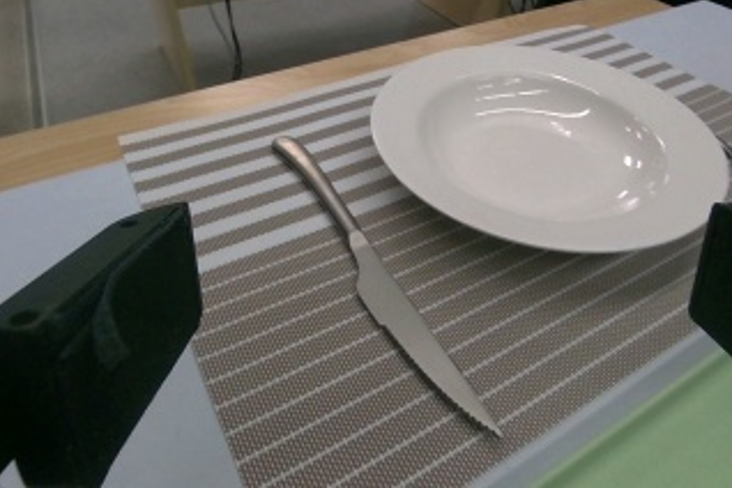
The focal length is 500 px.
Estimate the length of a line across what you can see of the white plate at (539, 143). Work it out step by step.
True span ≈ 20.5 cm
Edges: (372, 109), (725, 190)
Span in pixels = √((725 - 372)² + (190 - 109)²) = 362 px
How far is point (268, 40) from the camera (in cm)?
211.7
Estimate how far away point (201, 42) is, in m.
2.079
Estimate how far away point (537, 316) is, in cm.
24.8
